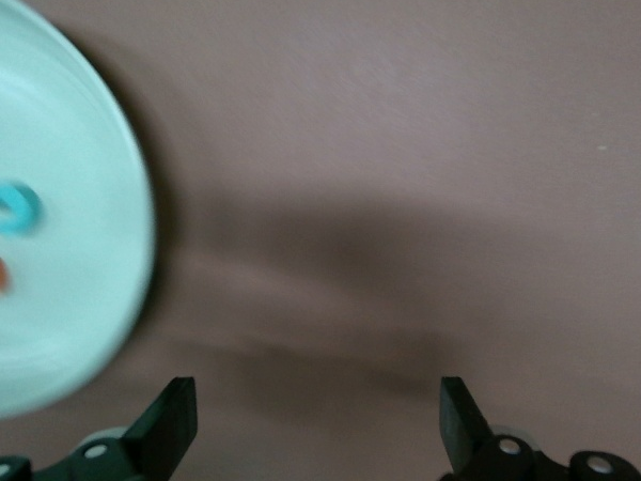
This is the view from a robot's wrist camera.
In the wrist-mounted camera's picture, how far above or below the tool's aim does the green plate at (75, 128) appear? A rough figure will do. 11 cm up
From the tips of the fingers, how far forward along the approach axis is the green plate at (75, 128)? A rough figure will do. roughly 4 cm
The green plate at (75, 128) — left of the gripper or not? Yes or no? yes
